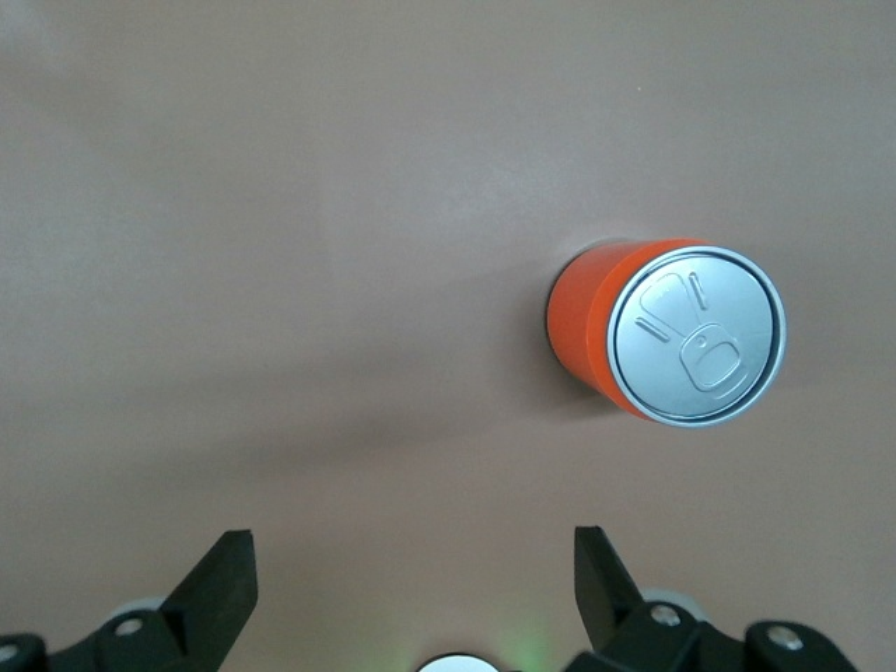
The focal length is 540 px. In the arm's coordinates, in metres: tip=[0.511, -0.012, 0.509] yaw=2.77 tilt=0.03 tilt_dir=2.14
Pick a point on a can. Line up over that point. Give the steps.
Can: pixel (669, 325)
Going straight down, the gripper lands at: (430, 332)
Offset right in the image ≈ 0.215 m
Offset up in the image ≈ 0.026 m
Image right, in the arm's axes = (cos(yaw), sin(yaw)) = (cos(2.77), sin(2.77)) = (-0.932, 0.363)
Image up, in the arm's axes = (-sin(yaw), cos(yaw)) = (-0.363, -0.932)
Move = offset right × image right + offset up × image up = 0.215 × (-0.932, 0.363) + 0.026 × (-0.363, -0.932) = (-0.210, 0.054) m
New position = tip + move = (0.511, -0.012) + (-0.210, 0.054) = (0.301, 0.042) m
Length of the move = √((-0.210)² + 0.054²) = 0.217 m
Lined up before moving (within 0.02 m)? 0.217 ≥ 0.02, so no
